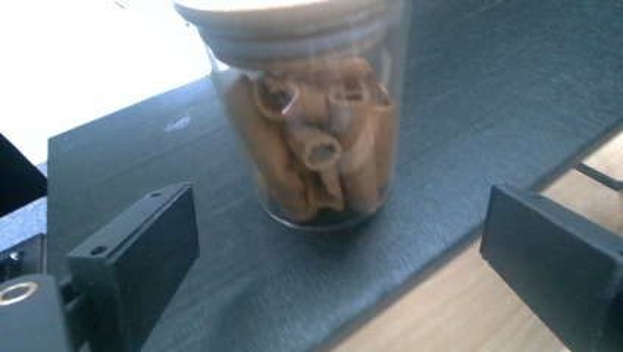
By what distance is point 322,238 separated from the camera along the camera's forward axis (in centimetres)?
15.7

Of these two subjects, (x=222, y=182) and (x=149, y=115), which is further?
(x=149, y=115)

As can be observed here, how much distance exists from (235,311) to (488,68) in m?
0.228

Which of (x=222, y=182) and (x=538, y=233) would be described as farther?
(x=222, y=182)

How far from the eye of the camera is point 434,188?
165mm

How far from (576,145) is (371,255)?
125 mm

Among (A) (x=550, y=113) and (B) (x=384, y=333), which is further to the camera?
(B) (x=384, y=333)

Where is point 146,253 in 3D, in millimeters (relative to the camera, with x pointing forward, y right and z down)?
(71, -37, 17)

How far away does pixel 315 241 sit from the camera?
0.515ft

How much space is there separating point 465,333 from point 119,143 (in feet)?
1.058

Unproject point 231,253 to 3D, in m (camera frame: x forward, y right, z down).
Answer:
(0.160, -0.040, 0.039)

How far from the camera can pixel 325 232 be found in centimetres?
15.9

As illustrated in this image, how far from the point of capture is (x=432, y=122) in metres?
0.198

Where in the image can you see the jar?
(316, 140)

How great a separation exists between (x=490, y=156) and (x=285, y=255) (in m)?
0.121

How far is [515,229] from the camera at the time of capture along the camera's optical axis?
0.084 m

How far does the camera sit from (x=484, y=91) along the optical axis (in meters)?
0.209

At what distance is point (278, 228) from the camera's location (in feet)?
0.545
